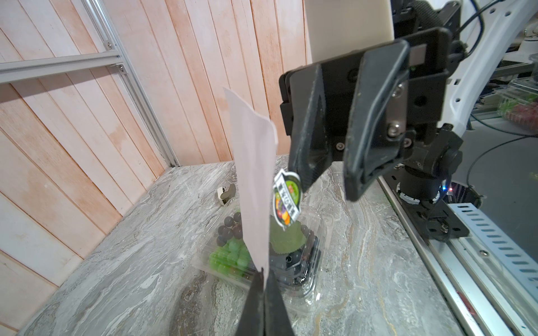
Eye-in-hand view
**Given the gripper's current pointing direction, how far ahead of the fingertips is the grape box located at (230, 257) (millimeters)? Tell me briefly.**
Looks like 153 mm.

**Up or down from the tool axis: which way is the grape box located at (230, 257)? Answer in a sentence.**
Move the gripper down.

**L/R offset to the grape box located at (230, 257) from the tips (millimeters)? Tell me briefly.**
Something like 55 mm left.

